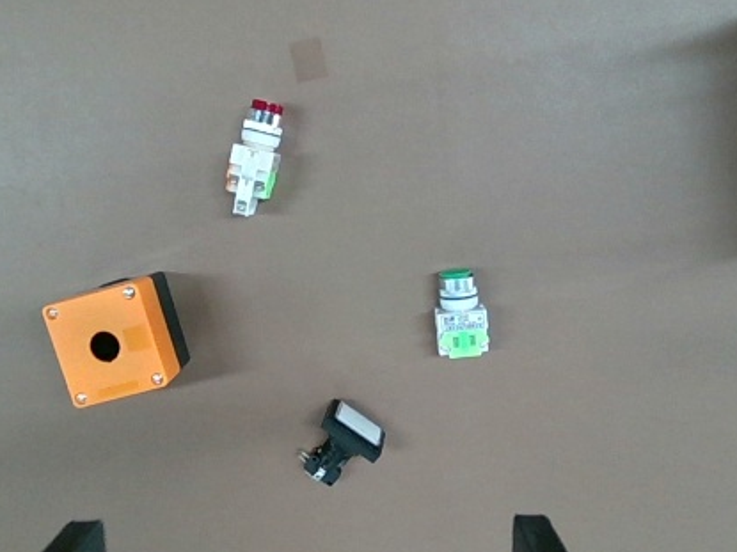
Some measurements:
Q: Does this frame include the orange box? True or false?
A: True
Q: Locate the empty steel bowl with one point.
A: Not in frame
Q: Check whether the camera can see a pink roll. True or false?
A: False
